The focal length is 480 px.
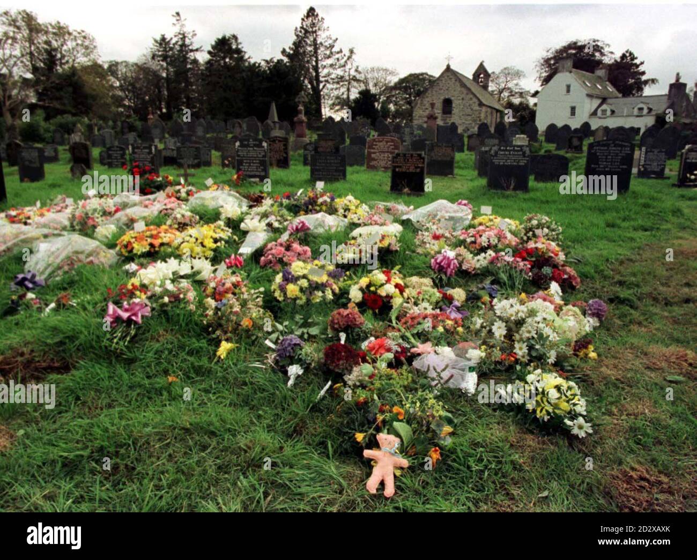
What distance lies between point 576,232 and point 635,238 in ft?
2.63

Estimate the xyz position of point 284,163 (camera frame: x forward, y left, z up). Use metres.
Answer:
(14.50, 1.92, 3.49)

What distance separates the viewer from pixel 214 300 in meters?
4.20

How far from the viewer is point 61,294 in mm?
4336

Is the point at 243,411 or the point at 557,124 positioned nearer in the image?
the point at 243,411

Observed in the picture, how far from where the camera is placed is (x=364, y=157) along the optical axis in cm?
1609

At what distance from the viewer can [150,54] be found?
47781 mm

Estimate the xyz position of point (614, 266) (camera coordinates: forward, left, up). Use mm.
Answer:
(5750, -3160, 159)

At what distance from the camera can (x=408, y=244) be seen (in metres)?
5.85

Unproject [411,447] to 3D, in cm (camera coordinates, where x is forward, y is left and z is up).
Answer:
(280, -37, -97)

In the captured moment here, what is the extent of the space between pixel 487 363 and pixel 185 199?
6.33m

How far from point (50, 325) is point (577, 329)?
14.2 feet

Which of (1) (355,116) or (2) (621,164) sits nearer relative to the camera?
(2) (621,164)

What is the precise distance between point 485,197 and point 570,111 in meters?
43.1

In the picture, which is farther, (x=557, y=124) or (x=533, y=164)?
(x=557, y=124)

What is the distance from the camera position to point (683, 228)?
747 centimetres

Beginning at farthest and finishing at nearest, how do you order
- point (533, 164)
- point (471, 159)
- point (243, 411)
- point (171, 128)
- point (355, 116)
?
point (355, 116), point (171, 128), point (471, 159), point (533, 164), point (243, 411)

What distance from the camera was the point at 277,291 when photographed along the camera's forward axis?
447cm

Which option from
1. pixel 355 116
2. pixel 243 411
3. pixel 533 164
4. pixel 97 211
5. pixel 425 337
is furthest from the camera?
pixel 355 116

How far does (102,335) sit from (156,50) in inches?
2055

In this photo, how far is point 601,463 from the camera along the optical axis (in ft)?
9.28

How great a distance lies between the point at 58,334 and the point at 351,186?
7.69 metres
